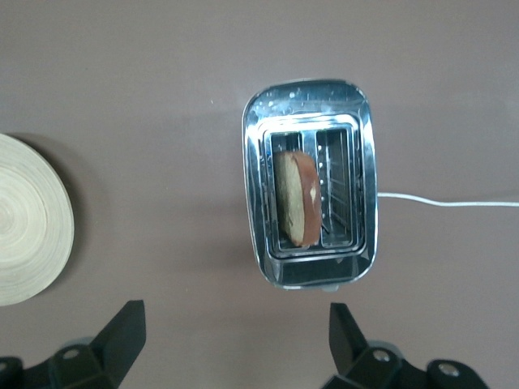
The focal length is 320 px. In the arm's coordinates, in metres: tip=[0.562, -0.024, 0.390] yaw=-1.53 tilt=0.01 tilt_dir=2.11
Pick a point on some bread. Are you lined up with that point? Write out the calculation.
Bread: at (298, 190)
Spot straight below the gripper: (251, 223)
Error right in the image ≈ 0.052 m
Error up in the image ≈ 0.044 m
Image right, in the arm's axes = (cos(yaw), sin(yaw)) = (cos(-1.53), sin(-1.53)) = (0.041, -0.999)
Image up, in the arm's axes = (-sin(yaw), cos(yaw)) = (0.999, 0.041)
Move = error right × image right + error up × image up = 0.052 × (0.041, -0.999) + 0.044 × (0.999, 0.041) = (0.046, -0.050) m
Goal = tip + move = (0.562, -0.024) + (0.046, -0.050) = (0.608, -0.074) m
Length of the move = √(0.046² + (-0.050)²) = 0.068 m
Lined up (within 0.02 m)? 0.068 ≥ 0.02, so no
